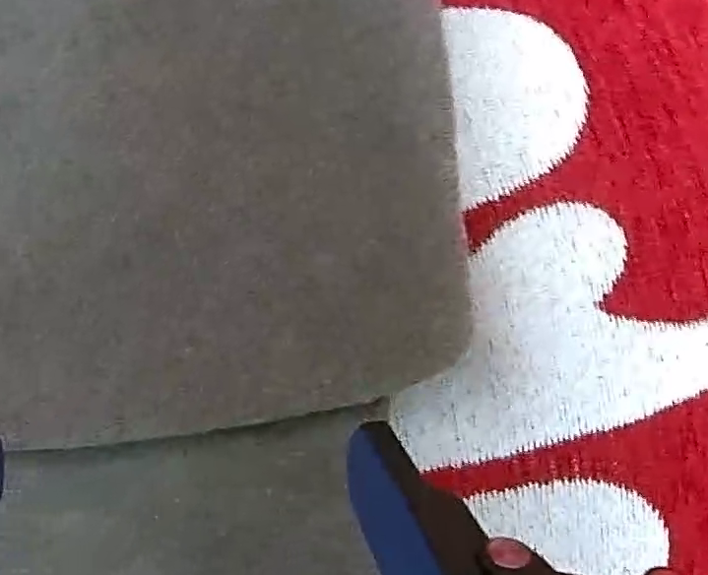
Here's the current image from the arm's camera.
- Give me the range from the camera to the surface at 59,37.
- 17.0 cm.
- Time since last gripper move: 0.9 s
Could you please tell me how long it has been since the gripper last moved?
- 0.9 seconds
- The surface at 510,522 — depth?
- That's 14.9 cm.
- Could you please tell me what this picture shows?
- A layered, plain greyish-brown item lies beside a red and white patterned fabric, with a dark and blue gripper jaw reaching in from the bottom.
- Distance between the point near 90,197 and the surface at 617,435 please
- I'd say 16.1 cm.
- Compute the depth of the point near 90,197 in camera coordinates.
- Looks like 15.9 cm.
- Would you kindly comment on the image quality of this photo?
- Slightly soft and grainy
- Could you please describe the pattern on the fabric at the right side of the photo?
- It has rounded, curving white shapes on a red background.
